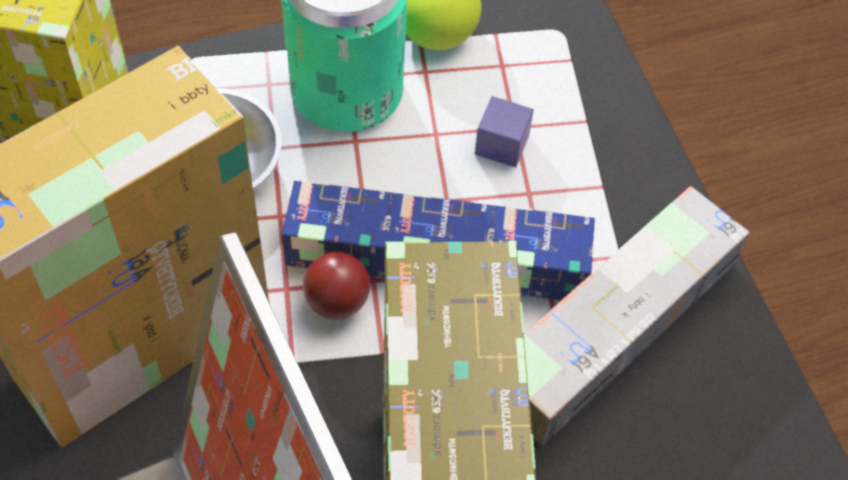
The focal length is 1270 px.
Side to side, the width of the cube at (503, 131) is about 34 millimeters.
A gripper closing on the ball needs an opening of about 41 millimeters.
